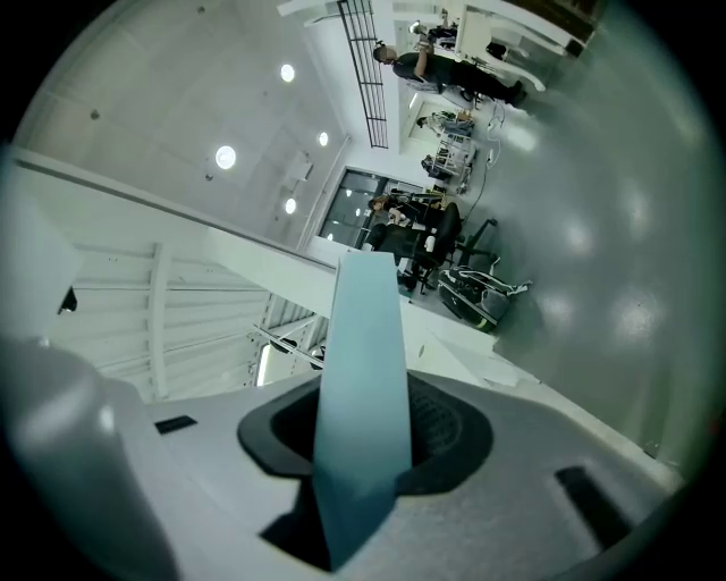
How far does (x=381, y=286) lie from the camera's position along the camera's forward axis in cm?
11.0

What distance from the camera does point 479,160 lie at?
218.1 cm

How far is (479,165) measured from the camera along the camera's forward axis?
7.055 feet

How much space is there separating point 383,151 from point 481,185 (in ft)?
19.301

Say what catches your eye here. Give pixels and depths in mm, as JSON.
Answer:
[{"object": "blue sheet", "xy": [364, 375], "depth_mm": 79}]

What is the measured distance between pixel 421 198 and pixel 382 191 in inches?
185.29

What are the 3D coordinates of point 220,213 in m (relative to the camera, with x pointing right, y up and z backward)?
(-3.947, 1.945, -3.654)

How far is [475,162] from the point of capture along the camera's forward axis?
7.720ft

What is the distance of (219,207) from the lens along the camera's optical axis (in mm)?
3534

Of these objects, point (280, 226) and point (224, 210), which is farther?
point (280, 226)

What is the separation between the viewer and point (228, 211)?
12.675 ft

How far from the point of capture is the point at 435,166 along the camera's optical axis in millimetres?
4284

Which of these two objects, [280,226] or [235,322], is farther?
[280,226]

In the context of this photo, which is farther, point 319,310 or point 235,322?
point 235,322

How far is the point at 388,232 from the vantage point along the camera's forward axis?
6.154 feet

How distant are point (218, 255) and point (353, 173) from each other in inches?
288.20

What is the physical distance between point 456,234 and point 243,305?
2.910 metres

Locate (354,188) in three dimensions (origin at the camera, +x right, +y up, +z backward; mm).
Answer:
(-460, 4115, -6756)
